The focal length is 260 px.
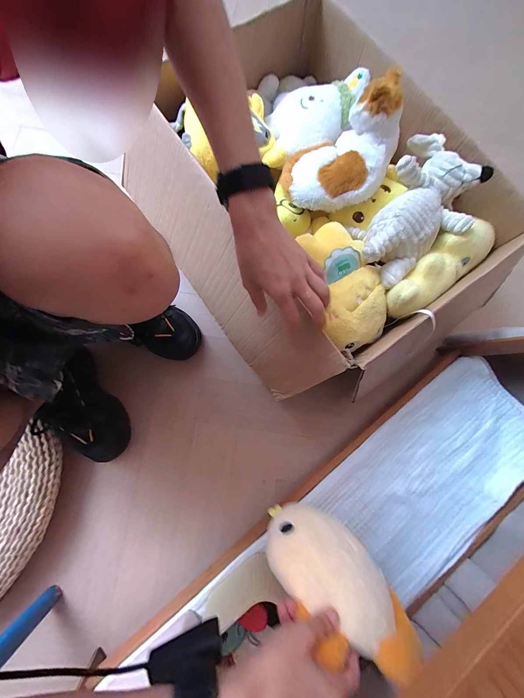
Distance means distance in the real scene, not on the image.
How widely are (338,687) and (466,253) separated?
0.583 meters

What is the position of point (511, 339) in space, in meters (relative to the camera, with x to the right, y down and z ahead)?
(0.463, -0.018, 0.477)

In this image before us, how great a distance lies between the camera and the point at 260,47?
68.6cm

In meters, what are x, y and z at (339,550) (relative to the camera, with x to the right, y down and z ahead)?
(0.106, 0.275, 0.351)

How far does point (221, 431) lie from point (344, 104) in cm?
71.6

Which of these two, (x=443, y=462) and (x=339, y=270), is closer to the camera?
(x=339, y=270)

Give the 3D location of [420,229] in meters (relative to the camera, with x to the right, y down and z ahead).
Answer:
(0.241, -0.182, 0.391)

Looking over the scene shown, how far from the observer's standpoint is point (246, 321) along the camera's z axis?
18.94 inches

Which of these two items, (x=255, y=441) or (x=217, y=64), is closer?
(x=217, y=64)

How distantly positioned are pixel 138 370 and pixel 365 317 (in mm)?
498

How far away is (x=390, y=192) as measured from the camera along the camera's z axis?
448 millimetres

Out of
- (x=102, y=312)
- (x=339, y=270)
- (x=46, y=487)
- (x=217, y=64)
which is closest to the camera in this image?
(x=102, y=312)

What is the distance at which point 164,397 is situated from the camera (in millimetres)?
597

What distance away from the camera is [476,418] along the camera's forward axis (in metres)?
0.564

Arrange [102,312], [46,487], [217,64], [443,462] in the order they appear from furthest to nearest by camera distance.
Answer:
[443,462] > [46,487] > [217,64] > [102,312]

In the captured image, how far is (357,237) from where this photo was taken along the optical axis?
453 millimetres

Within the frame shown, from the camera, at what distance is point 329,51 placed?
534 millimetres

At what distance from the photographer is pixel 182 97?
0.470 meters

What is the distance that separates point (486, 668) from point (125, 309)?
0.376 metres

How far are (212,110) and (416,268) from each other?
1.160 feet

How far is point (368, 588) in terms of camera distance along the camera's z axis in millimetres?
328

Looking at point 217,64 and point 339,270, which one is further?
point 339,270

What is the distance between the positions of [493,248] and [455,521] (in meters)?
0.547
